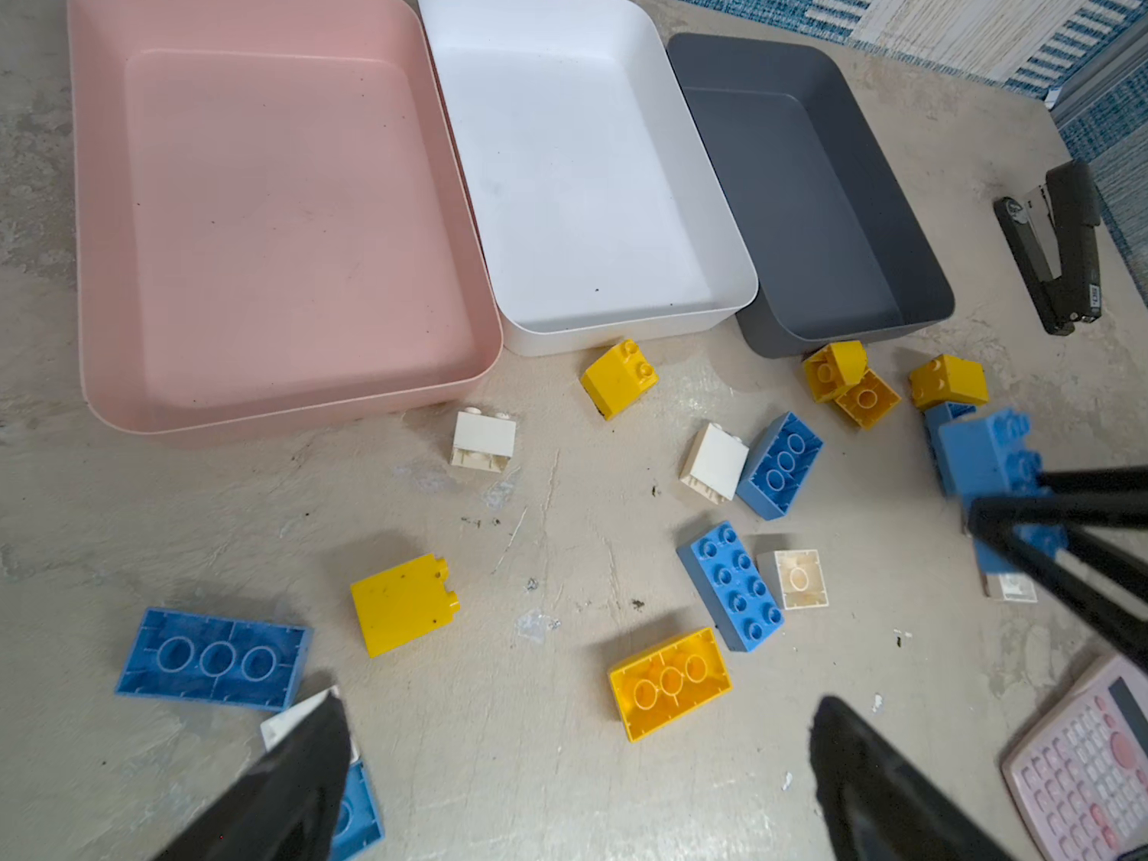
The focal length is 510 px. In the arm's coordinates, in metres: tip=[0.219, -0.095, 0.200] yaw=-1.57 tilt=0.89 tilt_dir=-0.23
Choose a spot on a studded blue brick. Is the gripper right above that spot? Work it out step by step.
Studded blue brick: at (208, 659)
Spot straight below the gripper: (470, 679)
Error right in the image ≈ -0.113 m
Error up in the image ≈ 0.009 m
Image right, in the arm's axes = (cos(yaw), sin(yaw)) = (cos(-1.57), sin(-1.57)) = (0.001, -1.000)
Image up, in the arm's axes = (-sin(yaw), cos(yaw)) = (1.000, 0.001)
Move = error right * image right + error up * image up = -0.113 * (0.001, -1.000) + 0.009 * (1.000, 0.001) = (0.009, 0.113) m
Target = tip + move = (0.219, -0.095) + (0.009, 0.113) = (0.228, 0.018) m
Distance to move = sqrt(0.009^2 + 0.113^2) = 0.113 m
Lined up (within 0.02 m)? 0.113 >= 0.02, so no
